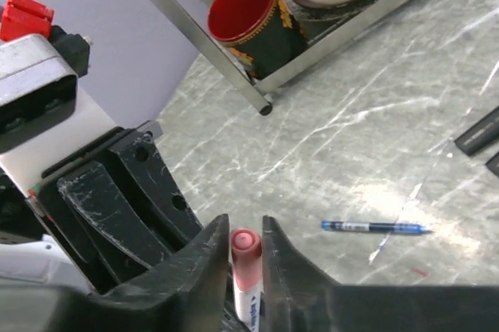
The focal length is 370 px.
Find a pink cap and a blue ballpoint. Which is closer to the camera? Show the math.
Pink cap: pixel (245, 254), depth ≈ 13.7 cm
Blue ballpoint: pixel (375, 227), depth ≈ 39.9 cm
Compare the depths: 13.7 < 39.9
Closer to the camera: pink cap
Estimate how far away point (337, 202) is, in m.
0.44
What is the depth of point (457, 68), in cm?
42.2
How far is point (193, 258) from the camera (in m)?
0.10
